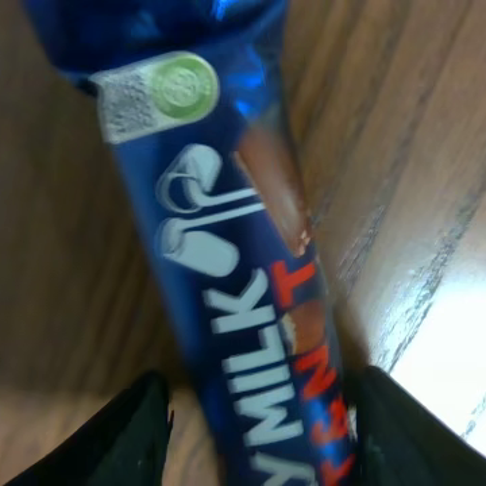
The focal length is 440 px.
lens-to-slim snack packet distance: 6.5 cm
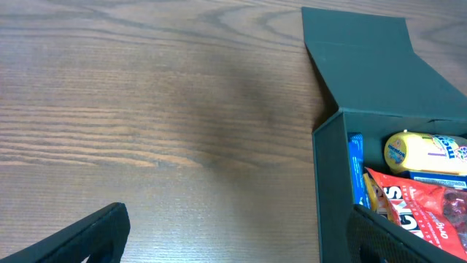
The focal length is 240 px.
lens-to-lid distance: 33.1 cm
